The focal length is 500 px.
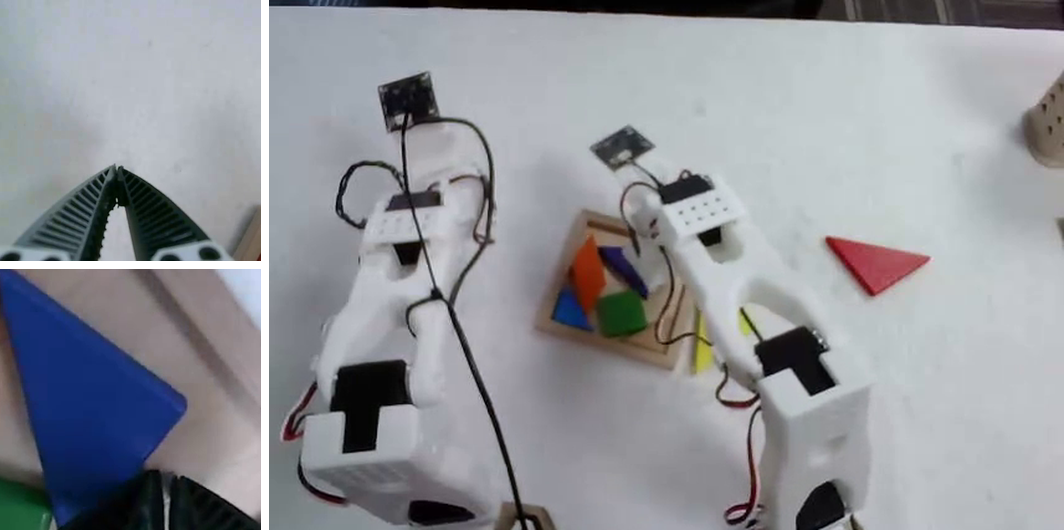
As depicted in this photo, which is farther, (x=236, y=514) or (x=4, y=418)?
(x=4, y=418)

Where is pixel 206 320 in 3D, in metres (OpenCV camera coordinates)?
(0.017, -0.017, 0.110)

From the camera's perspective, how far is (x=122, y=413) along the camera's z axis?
11.7cm

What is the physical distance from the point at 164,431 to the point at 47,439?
28 mm

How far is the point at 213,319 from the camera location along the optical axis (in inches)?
4.31

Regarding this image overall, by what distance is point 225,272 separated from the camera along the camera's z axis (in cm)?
10.8

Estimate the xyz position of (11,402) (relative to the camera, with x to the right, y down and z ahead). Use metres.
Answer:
(-0.029, 0.001, 0.128)

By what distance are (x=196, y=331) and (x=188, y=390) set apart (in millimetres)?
14

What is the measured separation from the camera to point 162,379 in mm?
120

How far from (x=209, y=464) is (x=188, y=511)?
0.056 feet

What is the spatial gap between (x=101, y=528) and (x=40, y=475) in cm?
3.2

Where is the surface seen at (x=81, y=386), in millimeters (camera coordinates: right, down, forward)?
(-11, -3, 116)

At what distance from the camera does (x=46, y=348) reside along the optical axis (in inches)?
4.53

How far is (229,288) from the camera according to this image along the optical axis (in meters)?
0.110

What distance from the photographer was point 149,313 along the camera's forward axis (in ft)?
0.381

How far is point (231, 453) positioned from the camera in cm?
12.2

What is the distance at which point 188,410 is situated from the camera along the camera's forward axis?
0.398 feet

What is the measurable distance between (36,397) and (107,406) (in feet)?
0.053

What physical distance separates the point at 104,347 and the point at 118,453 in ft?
0.083
